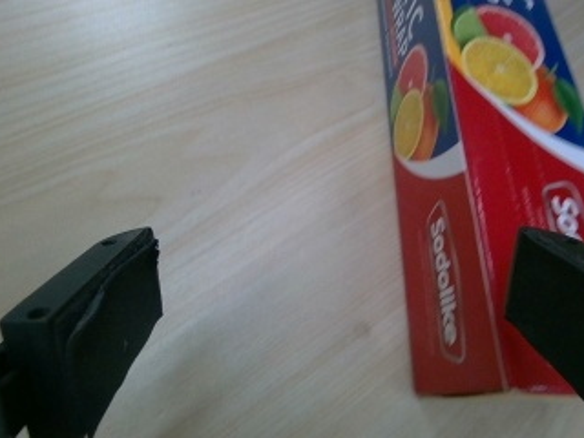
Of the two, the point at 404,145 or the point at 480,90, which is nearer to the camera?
the point at 480,90

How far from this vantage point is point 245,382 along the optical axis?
0.134 meters

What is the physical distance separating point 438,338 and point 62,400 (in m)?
0.110

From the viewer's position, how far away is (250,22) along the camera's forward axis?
0.680 ft

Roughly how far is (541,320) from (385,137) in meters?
0.122

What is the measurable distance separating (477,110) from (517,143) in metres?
0.018

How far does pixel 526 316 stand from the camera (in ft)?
0.281

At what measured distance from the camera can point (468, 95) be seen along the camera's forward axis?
0.141 m

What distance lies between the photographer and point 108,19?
0.636 feet

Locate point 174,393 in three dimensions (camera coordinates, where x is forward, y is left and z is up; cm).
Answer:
(12.9, 3.9, -5.7)

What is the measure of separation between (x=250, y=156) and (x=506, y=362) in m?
0.122

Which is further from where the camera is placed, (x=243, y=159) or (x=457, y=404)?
(x=243, y=159)

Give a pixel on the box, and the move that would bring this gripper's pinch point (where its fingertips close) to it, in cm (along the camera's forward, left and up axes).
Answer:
(493, 208), offset (0.9, -5.2, 1.1)

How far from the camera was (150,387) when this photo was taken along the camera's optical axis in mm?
129

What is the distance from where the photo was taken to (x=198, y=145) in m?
0.170

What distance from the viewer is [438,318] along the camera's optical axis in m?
0.132

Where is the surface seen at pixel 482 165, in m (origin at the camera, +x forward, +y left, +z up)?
(0.129, -0.062, 0.018)

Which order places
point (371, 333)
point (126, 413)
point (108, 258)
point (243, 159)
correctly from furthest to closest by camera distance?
point (243, 159)
point (371, 333)
point (126, 413)
point (108, 258)
